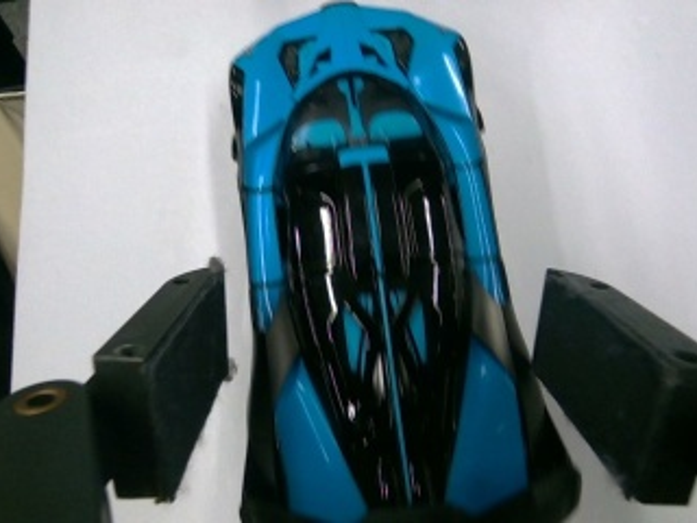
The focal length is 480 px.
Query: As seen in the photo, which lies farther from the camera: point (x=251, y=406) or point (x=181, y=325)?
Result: Point (x=251, y=406).
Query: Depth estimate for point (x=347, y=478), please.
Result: 10.0 centimeters.
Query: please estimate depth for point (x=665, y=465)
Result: 6.6 centimeters.
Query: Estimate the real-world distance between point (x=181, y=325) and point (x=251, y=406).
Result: 4.1 centimeters.
